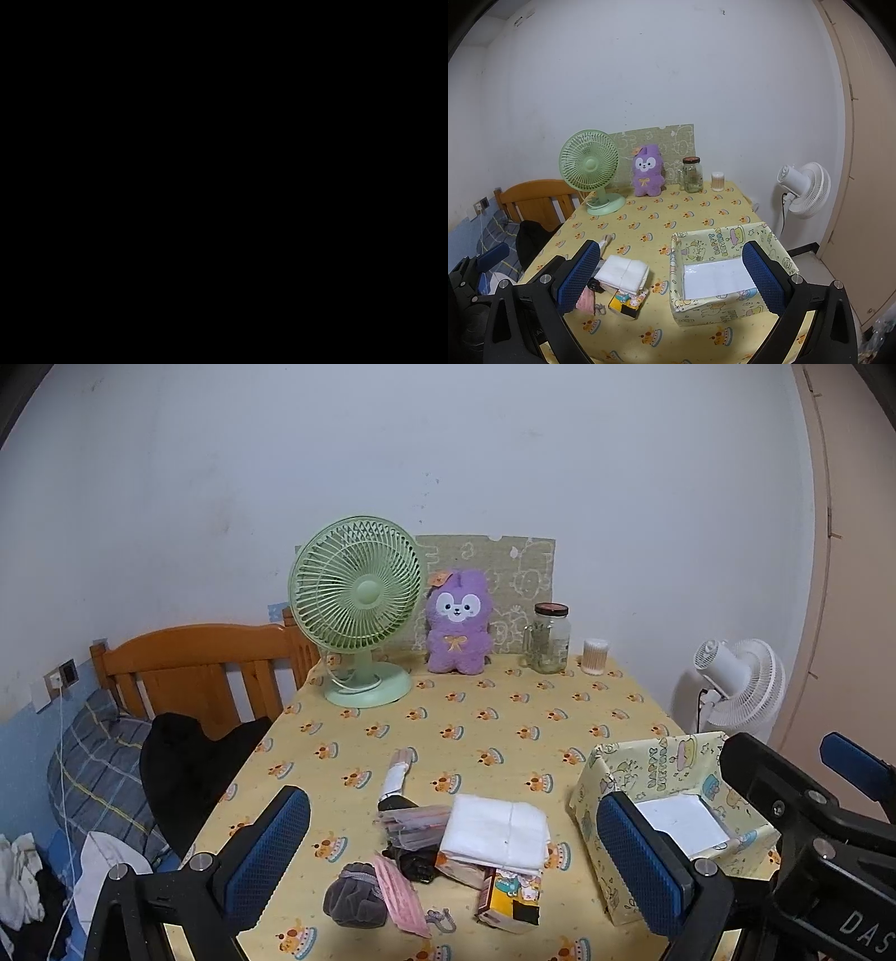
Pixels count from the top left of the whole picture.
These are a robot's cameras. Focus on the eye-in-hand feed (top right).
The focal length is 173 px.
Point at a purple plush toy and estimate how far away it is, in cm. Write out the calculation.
Location: (647, 171)
Endpoints: (648, 144), (648, 195)
Apparent span = 195 - 144 = 51 px
Actual span ≈ 22.6 cm
Distance from the camera = focal length · actual span / apparent span = 173 · 22.6 / 51 = 76.7 cm
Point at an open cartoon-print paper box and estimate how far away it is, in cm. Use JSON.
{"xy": [722, 277], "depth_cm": 30.9}
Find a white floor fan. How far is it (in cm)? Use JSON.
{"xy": [803, 191], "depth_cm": 62.4}
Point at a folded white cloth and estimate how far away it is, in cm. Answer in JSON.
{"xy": [624, 271], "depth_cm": 28.8}
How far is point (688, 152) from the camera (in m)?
0.78
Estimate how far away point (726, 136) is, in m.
0.74
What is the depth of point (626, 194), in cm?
78.2
